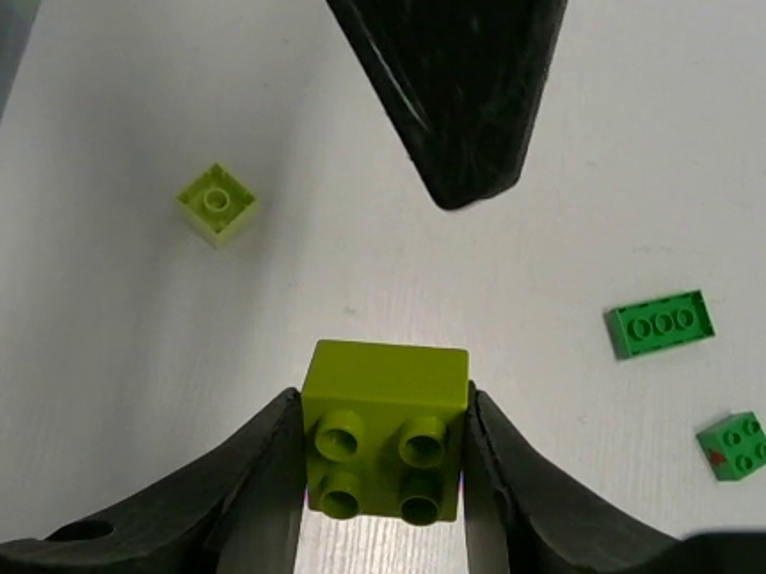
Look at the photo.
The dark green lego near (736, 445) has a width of 0.036 m.
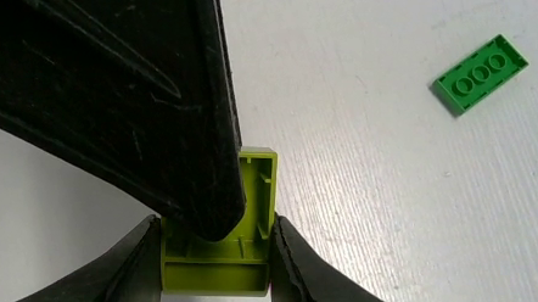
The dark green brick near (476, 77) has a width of 0.030 m.
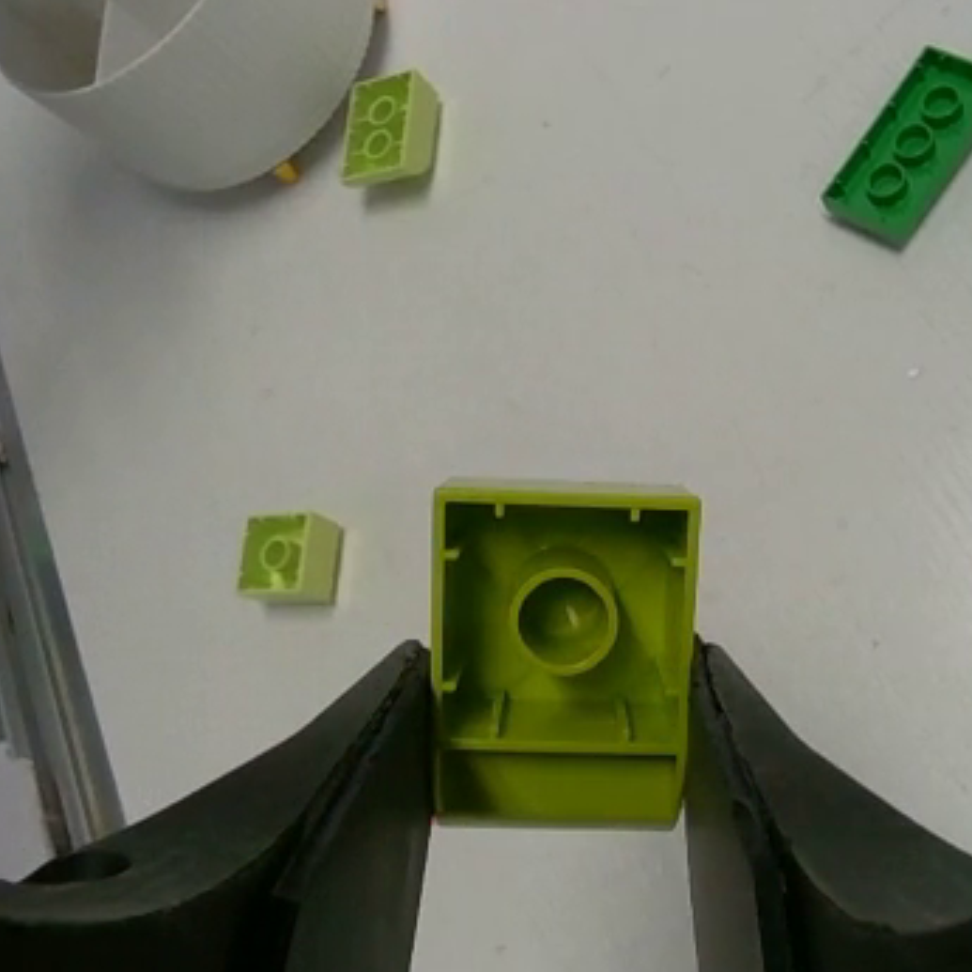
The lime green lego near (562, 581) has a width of 0.032 m.
